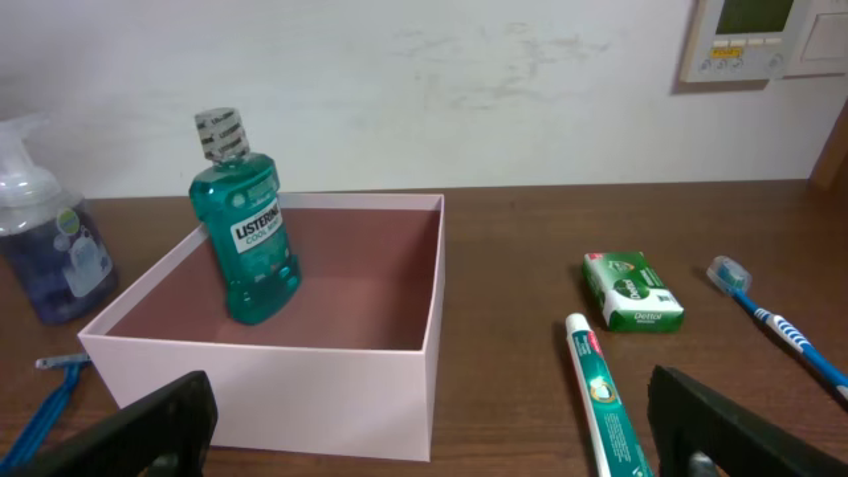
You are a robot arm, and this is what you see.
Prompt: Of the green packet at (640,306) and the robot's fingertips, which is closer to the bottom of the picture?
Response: the robot's fingertips

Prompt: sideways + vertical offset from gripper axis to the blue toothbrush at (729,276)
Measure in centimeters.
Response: 28.1 cm to the right and 12.3 cm down

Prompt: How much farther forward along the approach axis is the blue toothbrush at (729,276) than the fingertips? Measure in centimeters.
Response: 27.0 cm

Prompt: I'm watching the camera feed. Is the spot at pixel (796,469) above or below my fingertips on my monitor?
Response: below

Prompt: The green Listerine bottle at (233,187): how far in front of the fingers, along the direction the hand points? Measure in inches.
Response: 9.0 in

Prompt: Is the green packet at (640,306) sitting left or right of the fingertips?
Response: right

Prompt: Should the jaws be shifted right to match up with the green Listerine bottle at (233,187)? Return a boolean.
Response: false

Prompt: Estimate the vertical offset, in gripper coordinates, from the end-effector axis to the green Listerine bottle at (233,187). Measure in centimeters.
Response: 2.7 cm down

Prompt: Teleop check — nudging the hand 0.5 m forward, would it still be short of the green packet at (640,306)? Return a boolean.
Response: false

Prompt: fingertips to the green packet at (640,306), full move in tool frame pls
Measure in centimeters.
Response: 17.4 cm to the right, 12.0 cm down and 21.6 cm forward

